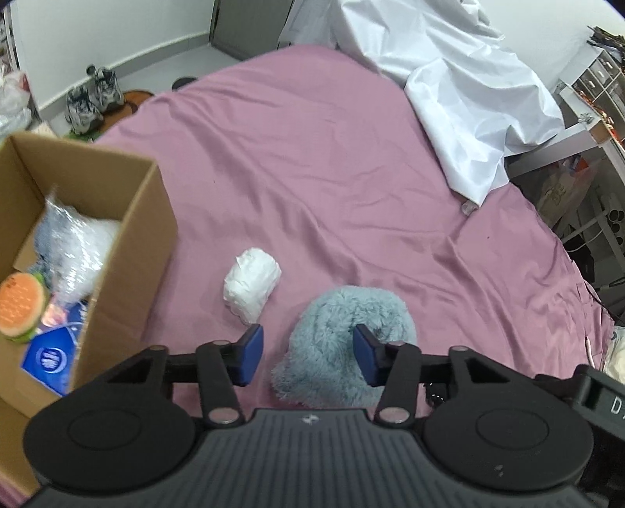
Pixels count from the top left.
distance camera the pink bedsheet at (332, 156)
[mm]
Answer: Approximately 301 mm.
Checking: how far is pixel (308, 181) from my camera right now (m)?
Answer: 0.275 m or so.
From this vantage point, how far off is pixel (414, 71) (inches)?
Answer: Maybe 16.2 in.
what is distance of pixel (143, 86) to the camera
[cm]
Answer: The camera is 88.7 cm from pixel (143, 86).
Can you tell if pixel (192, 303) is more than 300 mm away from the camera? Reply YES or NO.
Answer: NO
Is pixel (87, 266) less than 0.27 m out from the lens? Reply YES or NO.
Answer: YES
